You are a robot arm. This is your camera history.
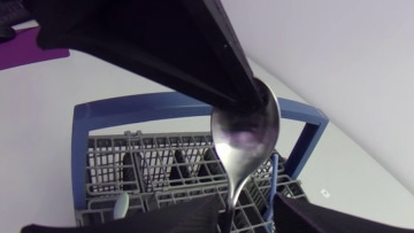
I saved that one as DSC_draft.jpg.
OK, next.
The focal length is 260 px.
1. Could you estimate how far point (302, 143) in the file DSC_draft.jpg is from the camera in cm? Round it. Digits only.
24
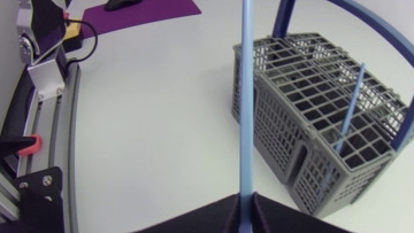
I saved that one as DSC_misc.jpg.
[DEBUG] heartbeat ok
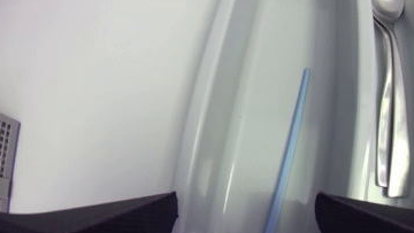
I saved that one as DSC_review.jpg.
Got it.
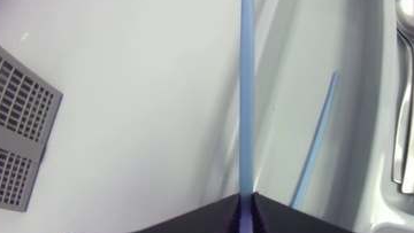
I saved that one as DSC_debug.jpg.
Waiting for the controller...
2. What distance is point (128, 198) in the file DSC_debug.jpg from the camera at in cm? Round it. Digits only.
20
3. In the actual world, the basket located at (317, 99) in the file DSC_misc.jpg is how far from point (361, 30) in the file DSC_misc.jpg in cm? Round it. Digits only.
59
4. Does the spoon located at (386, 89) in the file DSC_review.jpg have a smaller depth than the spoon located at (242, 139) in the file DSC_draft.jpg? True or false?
False.
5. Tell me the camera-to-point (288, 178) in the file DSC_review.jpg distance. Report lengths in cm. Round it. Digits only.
16
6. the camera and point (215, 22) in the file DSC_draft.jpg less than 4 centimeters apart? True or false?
False.
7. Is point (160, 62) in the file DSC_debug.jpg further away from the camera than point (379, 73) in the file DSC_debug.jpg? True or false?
True.
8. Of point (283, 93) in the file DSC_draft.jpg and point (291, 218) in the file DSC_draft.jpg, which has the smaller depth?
point (291, 218) in the file DSC_draft.jpg
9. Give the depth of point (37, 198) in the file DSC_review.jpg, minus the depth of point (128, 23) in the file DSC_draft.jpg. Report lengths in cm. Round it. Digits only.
11
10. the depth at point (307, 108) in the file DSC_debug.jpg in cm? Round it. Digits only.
18
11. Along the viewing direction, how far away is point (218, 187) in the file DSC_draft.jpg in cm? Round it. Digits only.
24
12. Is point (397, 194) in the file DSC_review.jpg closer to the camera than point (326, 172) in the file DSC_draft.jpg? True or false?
True.
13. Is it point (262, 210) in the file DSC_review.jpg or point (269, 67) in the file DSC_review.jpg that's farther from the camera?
point (269, 67) in the file DSC_review.jpg
